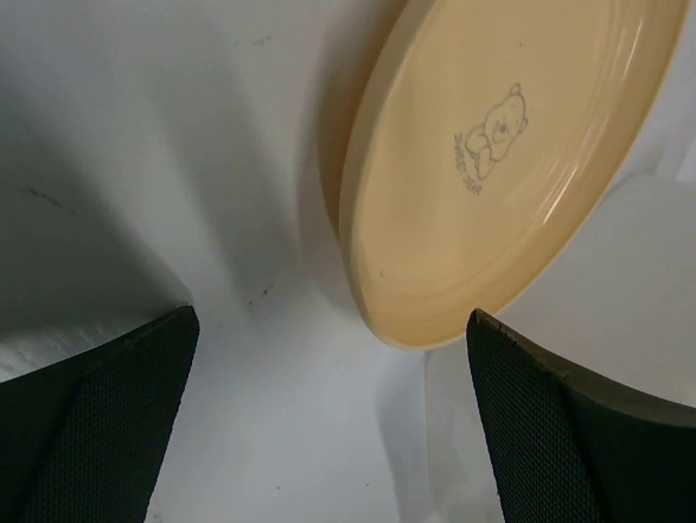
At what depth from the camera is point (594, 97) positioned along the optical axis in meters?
0.24

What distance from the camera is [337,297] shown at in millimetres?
196

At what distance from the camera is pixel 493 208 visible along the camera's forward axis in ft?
0.78

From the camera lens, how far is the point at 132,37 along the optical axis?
0.322 feet

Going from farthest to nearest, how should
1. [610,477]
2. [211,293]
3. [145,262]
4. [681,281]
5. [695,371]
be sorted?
[681,281]
[695,371]
[211,293]
[145,262]
[610,477]

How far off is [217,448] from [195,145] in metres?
0.14

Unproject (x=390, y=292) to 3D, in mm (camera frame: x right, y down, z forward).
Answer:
(19, 14, 207)

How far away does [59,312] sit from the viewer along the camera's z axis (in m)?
0.12

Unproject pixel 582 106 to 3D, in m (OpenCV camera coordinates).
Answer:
(0.122, -0.081, 0.240)

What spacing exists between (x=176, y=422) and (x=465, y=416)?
17.0cm

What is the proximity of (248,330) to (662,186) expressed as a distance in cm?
33.3

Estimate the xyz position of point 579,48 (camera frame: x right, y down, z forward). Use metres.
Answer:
(0.106, -0.098, 0.211)

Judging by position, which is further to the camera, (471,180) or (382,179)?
(471,180)

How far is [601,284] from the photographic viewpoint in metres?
0.29

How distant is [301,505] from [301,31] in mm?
276

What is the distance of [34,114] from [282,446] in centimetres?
19.1

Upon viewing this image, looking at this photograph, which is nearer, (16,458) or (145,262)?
(16,458)

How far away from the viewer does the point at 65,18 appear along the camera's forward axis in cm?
8.9

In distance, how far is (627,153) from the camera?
0.819 feet

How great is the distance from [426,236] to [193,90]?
0.12 metres

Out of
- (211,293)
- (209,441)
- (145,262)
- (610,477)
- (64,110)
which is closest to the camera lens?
(610,477)

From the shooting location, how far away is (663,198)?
0.34 meters

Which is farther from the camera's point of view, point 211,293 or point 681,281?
point 681,281
